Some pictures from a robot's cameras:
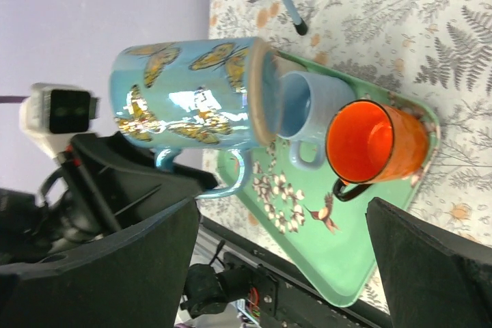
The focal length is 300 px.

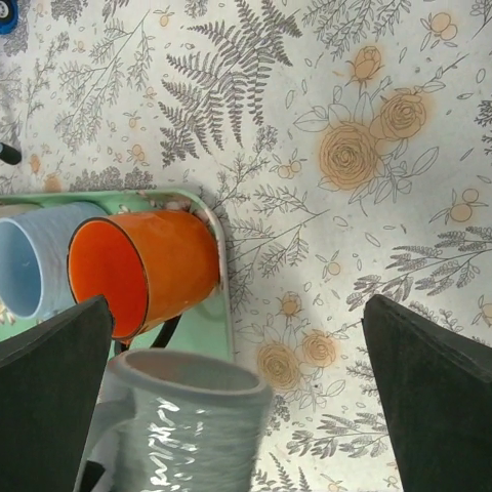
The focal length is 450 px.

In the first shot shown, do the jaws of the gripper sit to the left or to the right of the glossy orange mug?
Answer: left
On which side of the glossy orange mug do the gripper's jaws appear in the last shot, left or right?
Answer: right
